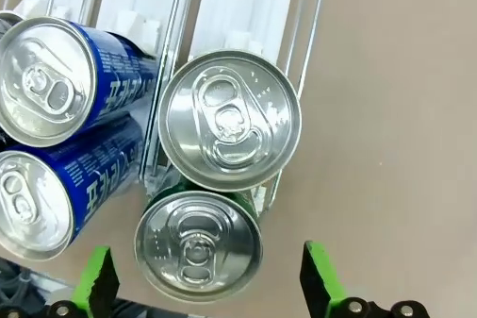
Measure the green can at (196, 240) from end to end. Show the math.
True size ≈ 5.1 cm
Opposite edges: (139, 222), (261, 261)
Size in the image = √((261 − 139)² + (261 − 222)²) = 128 px
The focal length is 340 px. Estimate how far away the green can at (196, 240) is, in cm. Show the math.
Depth = focal length × true size / size in the image = 340 × 5.1 / 128 = 13.5 cm
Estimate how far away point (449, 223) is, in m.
0.279
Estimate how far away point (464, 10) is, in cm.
23.9
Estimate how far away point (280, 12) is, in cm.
23.9
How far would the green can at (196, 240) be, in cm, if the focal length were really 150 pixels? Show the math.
Depth = focal length × true size / size in the image = 150 × 5.1 / 128 = 6.0 cm
